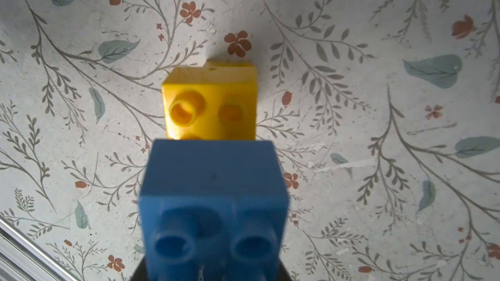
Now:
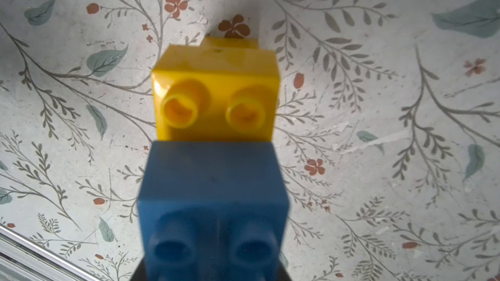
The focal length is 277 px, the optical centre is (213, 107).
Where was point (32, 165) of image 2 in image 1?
[22, 137]
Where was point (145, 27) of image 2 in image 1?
[159, 26]
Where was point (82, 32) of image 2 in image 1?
[100, 20]
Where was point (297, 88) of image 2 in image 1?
[284, 104]
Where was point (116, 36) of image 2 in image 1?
[131, 29]
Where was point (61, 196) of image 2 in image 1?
[44, 174]
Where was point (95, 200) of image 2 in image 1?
[77, 183]
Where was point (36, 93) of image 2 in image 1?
[43, 68]
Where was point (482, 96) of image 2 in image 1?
[437, 138]
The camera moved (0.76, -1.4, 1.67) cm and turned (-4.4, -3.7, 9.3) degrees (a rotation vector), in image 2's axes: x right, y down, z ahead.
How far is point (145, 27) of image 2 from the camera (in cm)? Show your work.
Same point in image 1: (159, 26)
Lens distortion: small, but non-square pixels can throw off triangulation
Estimated depth ≈ 16.6 cm
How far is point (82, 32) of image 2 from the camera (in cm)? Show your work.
Same point in image 1: (100, 20)
Lens distortion: small, but non-square pixels can throw off triangulation
Estimated depth ≈ 17.2 cm
